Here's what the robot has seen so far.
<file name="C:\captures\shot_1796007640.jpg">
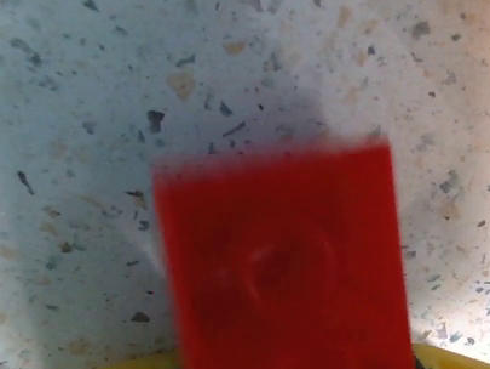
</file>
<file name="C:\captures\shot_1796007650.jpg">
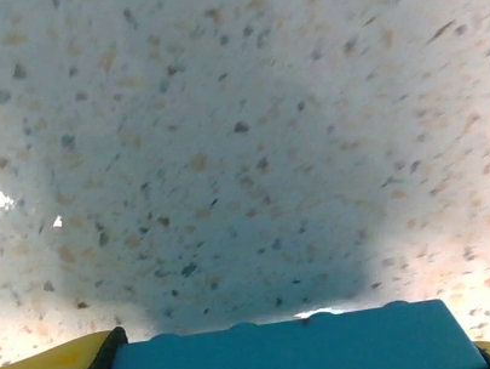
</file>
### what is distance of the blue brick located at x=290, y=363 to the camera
The blue brick located at x=290, y=363 sits 7.8 cm from the camera.

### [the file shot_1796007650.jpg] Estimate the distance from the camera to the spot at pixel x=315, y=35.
Measured from the camera, the spot at pixel x=315, y=35 is 9.8 cm away.

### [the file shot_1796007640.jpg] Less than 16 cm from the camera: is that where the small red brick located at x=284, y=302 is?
yes

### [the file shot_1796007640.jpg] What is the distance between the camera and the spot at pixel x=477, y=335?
In camera coordinates, the spot at pixel x=477, y=335 has a depth of 10.4 cm.

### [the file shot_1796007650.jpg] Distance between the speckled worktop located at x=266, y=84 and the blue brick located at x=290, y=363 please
The straight-line distance between the speckled worktop located at x=266, y=84 and the blue brick located at x=290, y=363 is 5.5 cm.

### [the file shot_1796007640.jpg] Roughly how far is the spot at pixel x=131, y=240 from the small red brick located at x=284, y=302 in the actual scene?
Going straight from the spot at pixel x=131, y=240 to the small red brick located at x=284, y=302 covers 2.8 cm.

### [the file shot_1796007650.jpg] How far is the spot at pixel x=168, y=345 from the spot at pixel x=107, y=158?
From the spot at pixel x=168, y=345 to the spot at pixel x=107, y=158 it is 4.1 cm.

